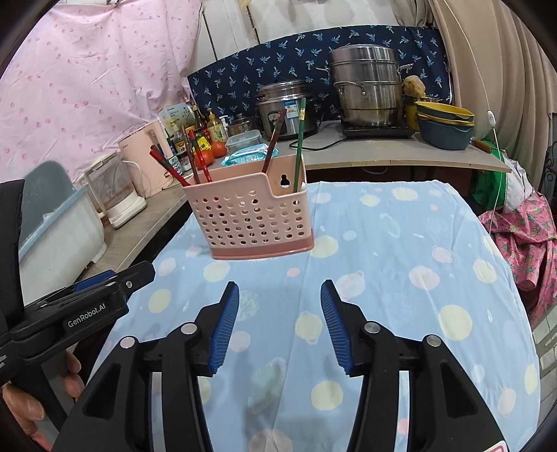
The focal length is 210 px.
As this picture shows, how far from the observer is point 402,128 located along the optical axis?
0.63 meters

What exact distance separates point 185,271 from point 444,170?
78.2 centimetres

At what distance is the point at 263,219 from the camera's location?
1.051 ft

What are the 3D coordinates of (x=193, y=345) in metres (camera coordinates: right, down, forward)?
(-0.032, 0.042, 0.069)

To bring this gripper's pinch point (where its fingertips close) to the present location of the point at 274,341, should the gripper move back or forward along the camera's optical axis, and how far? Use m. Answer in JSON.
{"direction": "forward", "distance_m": 0.109}

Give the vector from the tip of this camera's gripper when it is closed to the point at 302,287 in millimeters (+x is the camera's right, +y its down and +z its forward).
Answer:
(31, 38, 165)

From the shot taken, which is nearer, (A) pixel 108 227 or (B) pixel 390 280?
(B) pixel 390 280

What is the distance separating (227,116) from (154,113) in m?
0.42

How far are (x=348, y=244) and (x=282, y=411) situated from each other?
0.867 ft

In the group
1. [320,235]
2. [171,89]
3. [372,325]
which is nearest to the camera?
[372,325]

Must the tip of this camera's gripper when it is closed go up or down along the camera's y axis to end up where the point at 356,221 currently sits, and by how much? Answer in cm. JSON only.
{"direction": "up", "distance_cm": 5.9}

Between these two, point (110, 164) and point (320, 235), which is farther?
point (110, 164)

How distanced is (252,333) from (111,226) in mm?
620

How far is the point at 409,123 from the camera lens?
2.389 feet

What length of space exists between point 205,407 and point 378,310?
241 mm

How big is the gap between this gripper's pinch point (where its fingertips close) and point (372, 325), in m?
0.07

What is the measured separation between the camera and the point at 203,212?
32.4cm

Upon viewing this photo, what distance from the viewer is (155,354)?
0.06 m

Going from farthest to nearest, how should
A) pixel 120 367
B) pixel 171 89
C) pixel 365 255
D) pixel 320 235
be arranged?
1. pixel 171 89
2. pixel 320 235
3. pixel 365 255
4. pixel 120 367

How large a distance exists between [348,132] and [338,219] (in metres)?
0.47

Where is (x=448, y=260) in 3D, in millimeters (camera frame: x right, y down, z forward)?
(262, 42, 259)

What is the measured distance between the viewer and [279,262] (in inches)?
13.52

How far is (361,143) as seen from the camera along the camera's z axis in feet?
2.19

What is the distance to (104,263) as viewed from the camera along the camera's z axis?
0.38 metres

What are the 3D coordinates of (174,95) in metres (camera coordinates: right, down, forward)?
(-0.601, -0.791, 0.943)

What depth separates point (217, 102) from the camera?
1080mm

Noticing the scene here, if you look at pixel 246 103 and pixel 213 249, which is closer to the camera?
pixel 213 249
